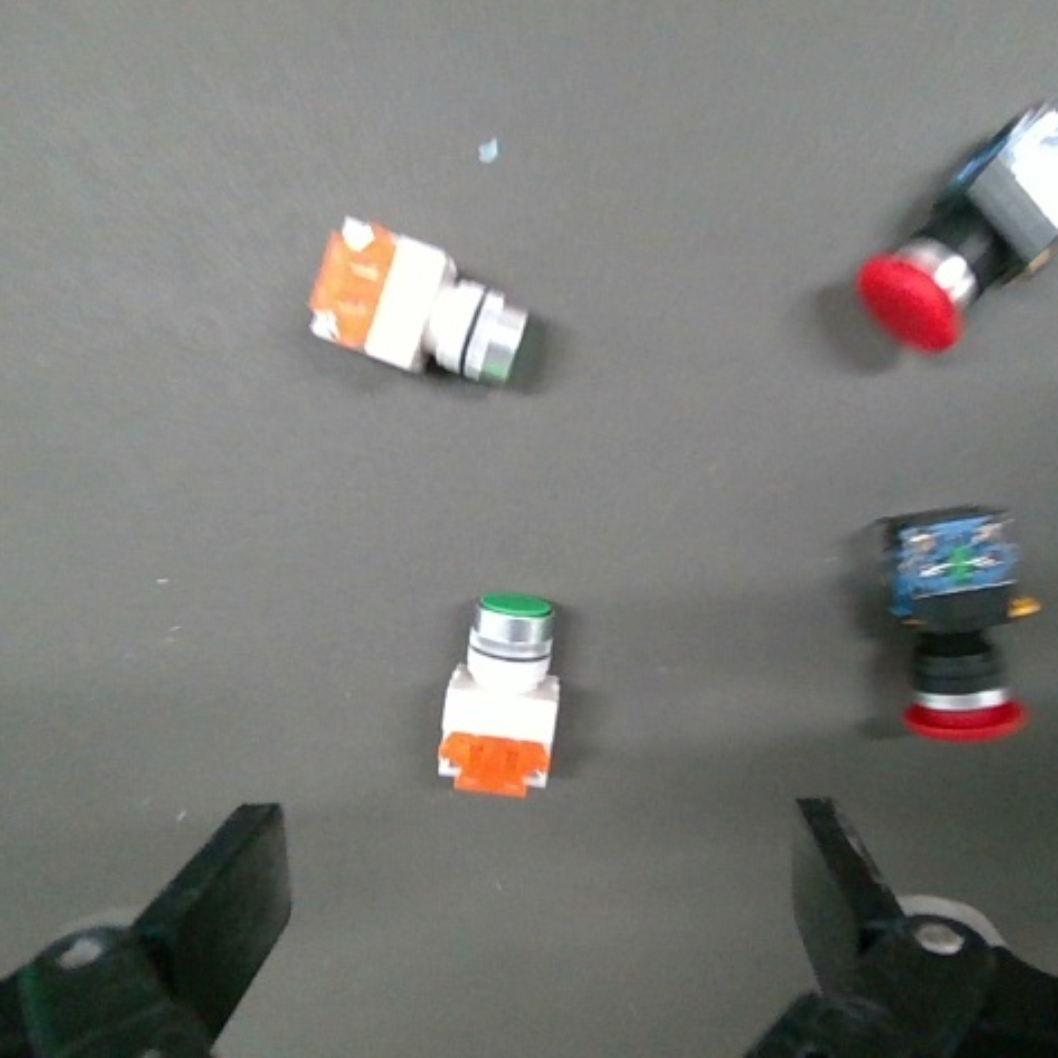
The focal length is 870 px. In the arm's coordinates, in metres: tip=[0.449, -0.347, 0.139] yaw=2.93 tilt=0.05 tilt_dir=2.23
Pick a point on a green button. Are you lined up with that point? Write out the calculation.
Green button: pixel (513, 605)
Spot straight below the gripper: (553, 670)
Error right in the image ≈ -0.013 m
Error up in the image ≈ 0.023 m
Image right, in the arm's axes = (cos(yaw), sin(yaw)) = (cos(2.93), sin(2.93)) = (-0.978, 0.210)
Image up, in the arm's axes = (-sin(yaw), cos(yaw)) = (-0.210, -0.978)
Move = error right × image right + error up × image up = -0.013 × (-0.978, 0.210) + 0.023 × (-0.210, -0.978) = (0.008, -0.025) m
New position = tip + move = (0.449, -0.347) + (0.008, -0.025) = (0.457, -0.372) m
Distance to move = √(0.008² + (-0.025)²) = 0.026 m
Lined up (within 0.02 m)? 0.026 ≥ 0.02, so no
